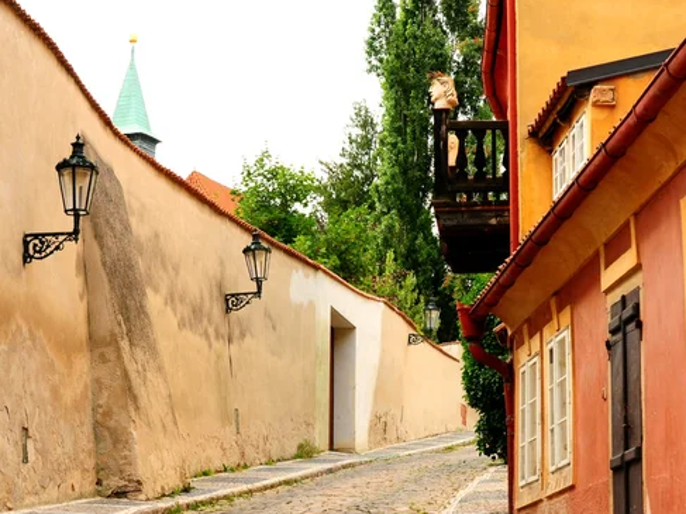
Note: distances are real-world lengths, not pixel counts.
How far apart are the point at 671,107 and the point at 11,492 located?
8033 millimetres

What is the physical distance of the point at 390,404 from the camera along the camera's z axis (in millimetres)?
32408

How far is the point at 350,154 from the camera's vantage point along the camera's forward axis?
56582 millimetres

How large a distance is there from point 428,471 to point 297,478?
3.41 meters

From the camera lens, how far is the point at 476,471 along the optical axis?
23578 mm

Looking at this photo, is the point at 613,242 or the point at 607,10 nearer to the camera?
the point at 613,242

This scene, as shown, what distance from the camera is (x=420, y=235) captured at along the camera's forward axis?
149 ft

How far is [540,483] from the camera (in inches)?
488

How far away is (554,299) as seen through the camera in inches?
464

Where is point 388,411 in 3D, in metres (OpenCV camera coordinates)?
(1.06, 3.65, 32.03)

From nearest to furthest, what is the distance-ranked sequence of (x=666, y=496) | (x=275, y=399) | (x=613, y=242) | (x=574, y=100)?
(x=666, y=496) < (x=613, y=242) < (x=574, y=100) < (x=275, y=399)

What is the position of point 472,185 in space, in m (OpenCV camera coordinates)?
(1.47, -0.82, 15.44)

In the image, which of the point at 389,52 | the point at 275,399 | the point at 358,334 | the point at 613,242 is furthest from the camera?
the point at 389,52

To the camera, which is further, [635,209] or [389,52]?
[389,52]

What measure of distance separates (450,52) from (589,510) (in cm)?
3970

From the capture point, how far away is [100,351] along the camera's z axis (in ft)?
50.8

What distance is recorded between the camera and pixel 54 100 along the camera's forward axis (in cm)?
1454

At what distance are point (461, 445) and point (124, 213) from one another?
17.6 metres

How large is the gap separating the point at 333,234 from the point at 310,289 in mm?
18725

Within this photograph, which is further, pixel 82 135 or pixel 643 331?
pixel 82 135

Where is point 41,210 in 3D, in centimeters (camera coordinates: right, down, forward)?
(-314, -48, 1410)

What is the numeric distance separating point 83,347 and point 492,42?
6870 mm

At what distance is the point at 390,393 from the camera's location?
106 ft
